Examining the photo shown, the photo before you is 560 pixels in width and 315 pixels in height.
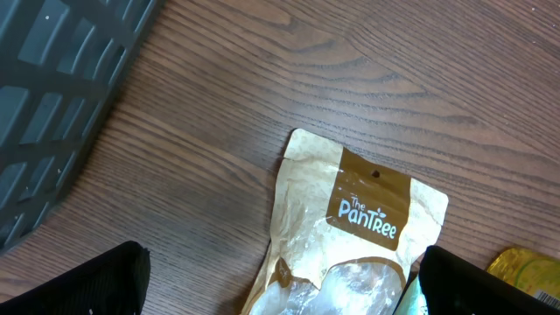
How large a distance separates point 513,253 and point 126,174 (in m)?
0.347

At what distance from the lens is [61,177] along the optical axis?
201 mm

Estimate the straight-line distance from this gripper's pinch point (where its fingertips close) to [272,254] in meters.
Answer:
0.129

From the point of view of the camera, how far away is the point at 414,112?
0.803 feet

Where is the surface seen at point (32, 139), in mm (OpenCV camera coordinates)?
(-130, -10, 148)

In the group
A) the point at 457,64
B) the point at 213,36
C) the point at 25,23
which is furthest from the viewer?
the point at 457,64

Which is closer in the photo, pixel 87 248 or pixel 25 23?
pixel 25 23

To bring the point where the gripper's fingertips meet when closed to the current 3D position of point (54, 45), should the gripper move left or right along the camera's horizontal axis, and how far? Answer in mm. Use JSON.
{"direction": "left", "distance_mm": 103}

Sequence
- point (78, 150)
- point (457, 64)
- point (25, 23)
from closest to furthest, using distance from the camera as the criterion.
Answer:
point (25, 23)
point (78, 150)
point (457, 64)

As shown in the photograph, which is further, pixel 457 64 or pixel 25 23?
pixel 457 64

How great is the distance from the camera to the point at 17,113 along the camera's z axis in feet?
0.424

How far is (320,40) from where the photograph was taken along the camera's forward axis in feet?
0.762

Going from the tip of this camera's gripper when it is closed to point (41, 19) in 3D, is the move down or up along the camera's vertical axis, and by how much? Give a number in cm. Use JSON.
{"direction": "up", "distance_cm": 9.1}

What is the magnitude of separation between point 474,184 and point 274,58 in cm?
21.1

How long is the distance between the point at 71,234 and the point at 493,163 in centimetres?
36.8

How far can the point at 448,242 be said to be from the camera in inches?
10.19

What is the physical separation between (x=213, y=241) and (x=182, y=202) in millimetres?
42

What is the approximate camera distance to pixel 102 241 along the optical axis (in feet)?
0.753

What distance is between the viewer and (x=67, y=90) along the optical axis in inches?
6.12

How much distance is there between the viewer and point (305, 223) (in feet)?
0.682

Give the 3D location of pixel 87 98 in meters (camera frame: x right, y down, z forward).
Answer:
(-0.124, -0.038, 0.181)

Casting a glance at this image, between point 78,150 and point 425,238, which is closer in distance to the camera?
point 78,150

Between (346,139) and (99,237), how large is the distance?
21.8 cm

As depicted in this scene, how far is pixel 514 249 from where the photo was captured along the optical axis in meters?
0.262

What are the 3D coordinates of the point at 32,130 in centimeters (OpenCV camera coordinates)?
(-12.7, -1.4, 14.4)

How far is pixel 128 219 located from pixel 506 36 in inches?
14.12

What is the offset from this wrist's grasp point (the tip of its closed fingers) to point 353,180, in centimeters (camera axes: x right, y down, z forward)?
(5.8, -1.6, 12.5)
